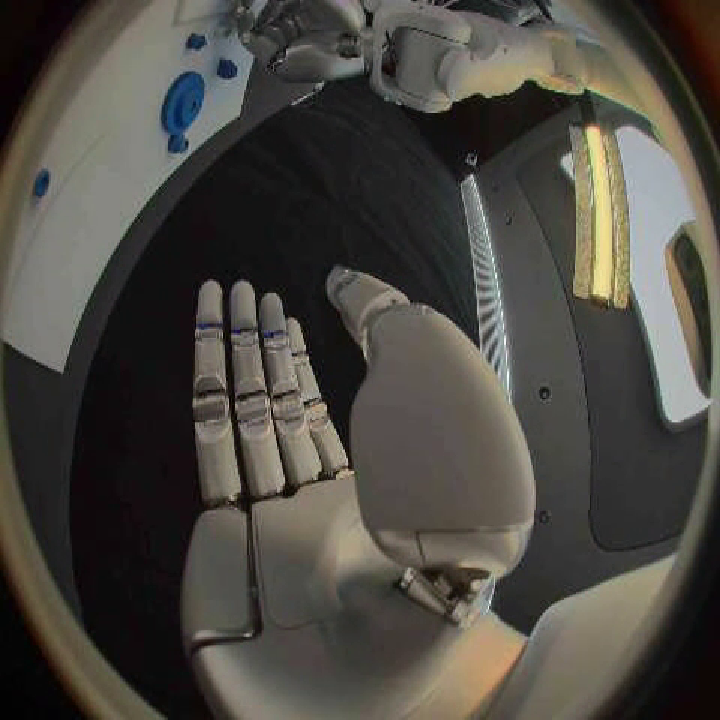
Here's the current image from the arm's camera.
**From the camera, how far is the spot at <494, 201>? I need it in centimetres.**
Approx. 169.3 centimetres.

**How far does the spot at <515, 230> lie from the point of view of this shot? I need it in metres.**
Approx. 1.423 metres.

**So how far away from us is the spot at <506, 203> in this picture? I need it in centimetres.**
Approx. 153.9 centimetres.

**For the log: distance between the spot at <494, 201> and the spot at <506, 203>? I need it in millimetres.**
Approx. 185 millimetres.

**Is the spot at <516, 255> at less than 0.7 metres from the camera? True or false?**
False.

